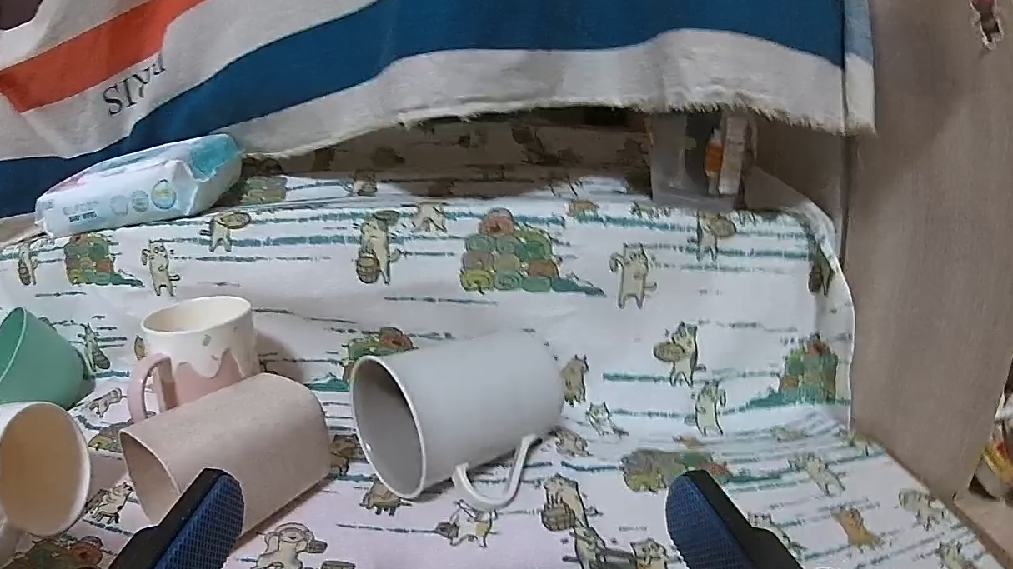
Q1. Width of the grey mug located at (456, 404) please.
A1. 0.128 m

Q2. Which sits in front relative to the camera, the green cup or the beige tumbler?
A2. The beige tumbler

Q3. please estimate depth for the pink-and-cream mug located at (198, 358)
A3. 0.296 m

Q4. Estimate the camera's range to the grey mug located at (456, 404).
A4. 0.265 m

